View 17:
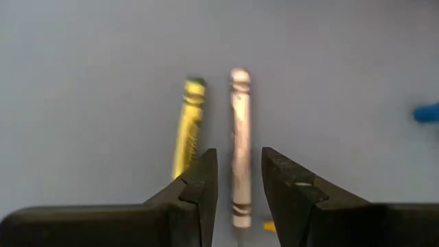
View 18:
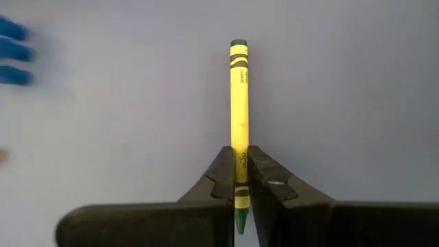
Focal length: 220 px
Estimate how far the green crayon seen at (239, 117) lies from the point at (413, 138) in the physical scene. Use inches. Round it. 3
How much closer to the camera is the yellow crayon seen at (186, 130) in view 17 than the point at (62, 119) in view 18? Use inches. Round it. 1
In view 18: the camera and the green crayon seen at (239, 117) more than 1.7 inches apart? Yes
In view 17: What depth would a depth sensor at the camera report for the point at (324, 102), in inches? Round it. 5
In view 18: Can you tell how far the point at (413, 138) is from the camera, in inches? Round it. 4
